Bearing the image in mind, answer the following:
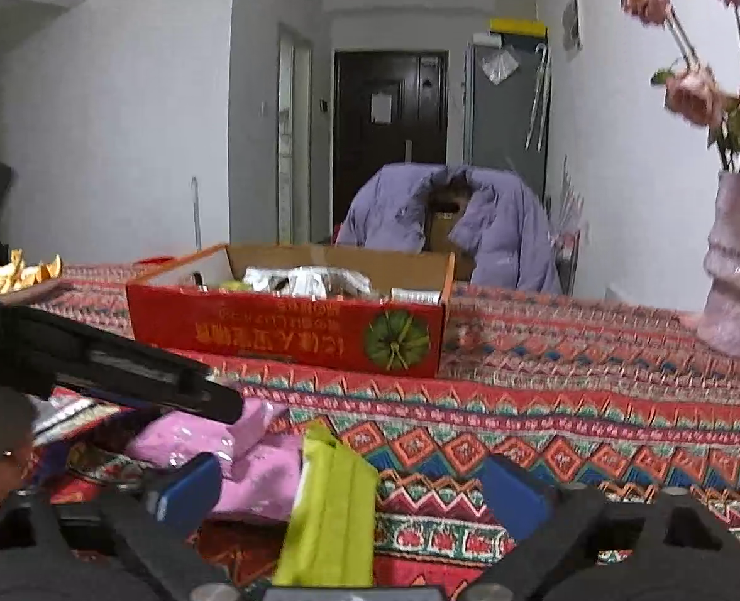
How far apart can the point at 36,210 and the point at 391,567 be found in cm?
417.2

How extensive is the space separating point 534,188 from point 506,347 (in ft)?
8.827

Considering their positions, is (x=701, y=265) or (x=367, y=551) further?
(x=701, y=265)

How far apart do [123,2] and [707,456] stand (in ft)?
12.501

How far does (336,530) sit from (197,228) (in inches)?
119.50

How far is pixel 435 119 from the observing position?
4492mm

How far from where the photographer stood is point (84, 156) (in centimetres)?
293.0

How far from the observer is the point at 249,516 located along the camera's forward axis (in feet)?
0.701

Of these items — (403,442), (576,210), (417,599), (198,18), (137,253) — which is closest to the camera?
(417,599)

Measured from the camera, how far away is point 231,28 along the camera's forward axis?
8.294 feet

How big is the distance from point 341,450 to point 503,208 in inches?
42.80

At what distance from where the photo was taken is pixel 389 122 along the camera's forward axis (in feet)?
15.063

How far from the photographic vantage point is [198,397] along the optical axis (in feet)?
0.580

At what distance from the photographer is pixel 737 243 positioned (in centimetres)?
44.8

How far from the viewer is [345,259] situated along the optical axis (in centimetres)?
62.4

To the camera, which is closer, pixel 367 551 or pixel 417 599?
pixel 417 599

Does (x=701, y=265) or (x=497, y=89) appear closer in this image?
(x=701, y=265)

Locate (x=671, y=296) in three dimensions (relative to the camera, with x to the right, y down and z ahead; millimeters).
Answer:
(724, -27, 960)

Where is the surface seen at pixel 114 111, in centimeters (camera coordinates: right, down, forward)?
(-179.3, -140.0, 279.0)

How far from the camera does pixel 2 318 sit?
0.418 feet

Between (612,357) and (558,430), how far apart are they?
0.610 feet

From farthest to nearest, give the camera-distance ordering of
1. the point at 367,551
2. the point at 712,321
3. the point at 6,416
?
1. the point at 712,321
2. the point at 367,551
3. the point at 6,416

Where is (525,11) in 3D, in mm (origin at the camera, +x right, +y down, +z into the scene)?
(1233, -2334, 3070)
